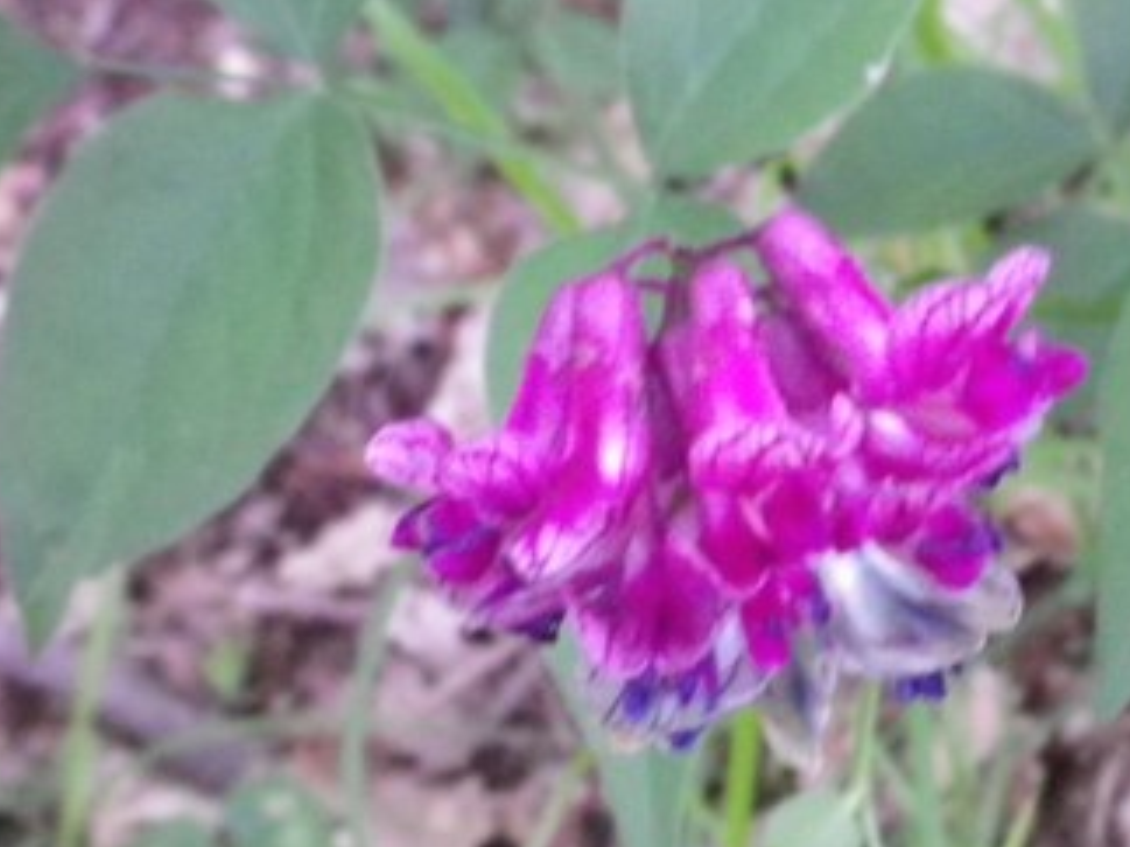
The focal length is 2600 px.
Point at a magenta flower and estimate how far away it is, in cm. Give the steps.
Position in the image: (743, 477)
Edge pixels: (393, 540), (1079, 379)
Span in pixels = sqrt((1079 - 393)**2 + (540 - 379)**2) = 705 px
Real span ~ 4.7 cm
Depth = focal length * real span / span in pixels = 2600 * 4.7 / 705 = 17.3 cm
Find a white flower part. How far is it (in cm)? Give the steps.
Position in the image: (911, 614)
Edge pixels: (830, 610), (1023, 614)
Span in pixels = sqrt((1023 - 830)**2 + (614 - 610)**2) = 193 px
Real span ~ 1.3 cm
Depth = focal length * real span / span in pixels = 2600 * 1.3 / 193 = 17.5 cm
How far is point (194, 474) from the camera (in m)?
0.186
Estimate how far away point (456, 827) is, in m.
0.319
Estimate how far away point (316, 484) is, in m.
0.361
